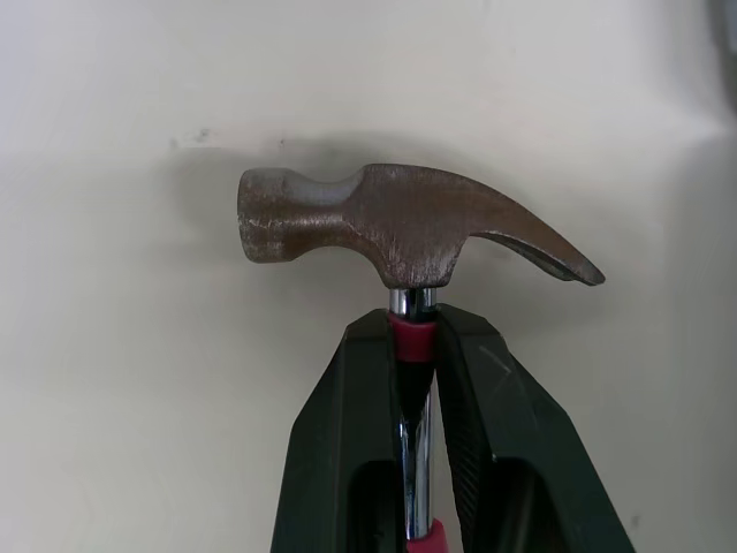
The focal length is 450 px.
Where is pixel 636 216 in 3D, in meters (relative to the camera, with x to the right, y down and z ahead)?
(0.066, -0.016, 0.112)

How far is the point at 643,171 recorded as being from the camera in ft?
0.369

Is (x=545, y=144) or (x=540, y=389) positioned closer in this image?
(x=540, y=389)

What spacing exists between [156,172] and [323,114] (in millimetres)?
41

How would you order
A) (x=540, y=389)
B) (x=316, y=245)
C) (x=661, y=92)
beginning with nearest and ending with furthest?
1. (x=540, y=389)
2. (x=316, y=245)
3. (x=661, y=92)

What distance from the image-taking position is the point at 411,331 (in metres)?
0.089

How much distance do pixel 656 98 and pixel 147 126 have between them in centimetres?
12.4

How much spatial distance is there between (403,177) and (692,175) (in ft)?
0.261

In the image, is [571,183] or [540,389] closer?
[540,389]

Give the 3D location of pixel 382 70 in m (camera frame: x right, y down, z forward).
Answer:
(0.003, -0.049, 0.105)

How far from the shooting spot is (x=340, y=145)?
0.104 metres

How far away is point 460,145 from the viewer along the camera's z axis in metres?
0.107

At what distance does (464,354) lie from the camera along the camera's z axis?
7.5 centimetres

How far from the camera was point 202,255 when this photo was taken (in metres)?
0.104

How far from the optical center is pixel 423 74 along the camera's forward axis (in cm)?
10.6

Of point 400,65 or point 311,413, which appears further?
point 400,65

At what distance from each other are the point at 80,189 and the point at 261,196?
0.047 meters

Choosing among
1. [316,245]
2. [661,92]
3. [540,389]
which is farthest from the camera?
[661,92]

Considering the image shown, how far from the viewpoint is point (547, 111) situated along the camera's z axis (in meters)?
0.110

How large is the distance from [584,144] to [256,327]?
0.091 meters

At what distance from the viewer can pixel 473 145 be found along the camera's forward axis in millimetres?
107

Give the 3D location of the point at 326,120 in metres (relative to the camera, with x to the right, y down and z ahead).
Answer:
(-0.010, -0.037, 0.104)

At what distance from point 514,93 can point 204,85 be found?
0.073 meters
